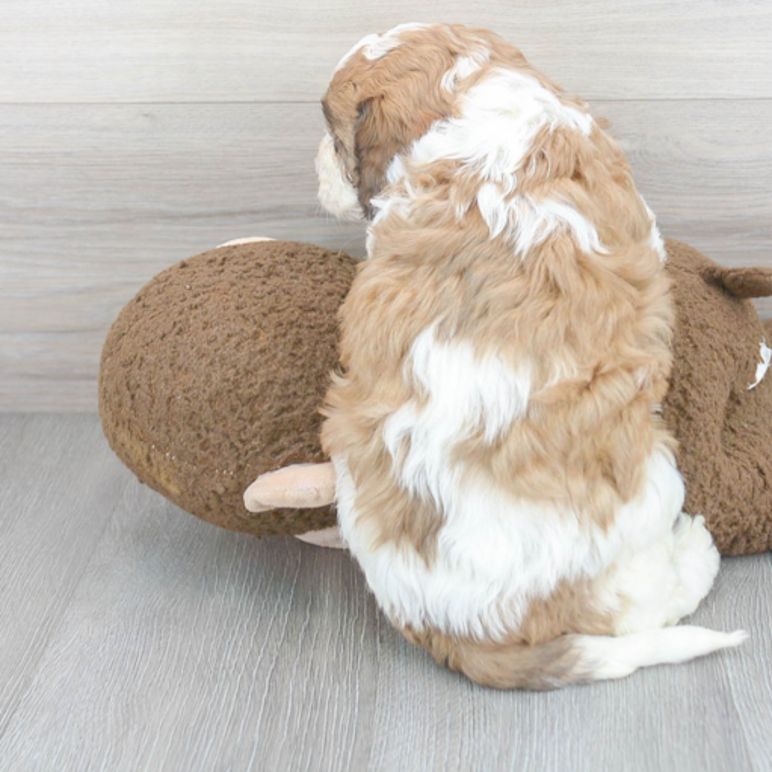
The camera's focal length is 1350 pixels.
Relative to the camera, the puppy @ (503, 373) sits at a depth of 545 mm.
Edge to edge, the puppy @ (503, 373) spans 145 mm.
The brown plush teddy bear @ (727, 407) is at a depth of 679 mm.
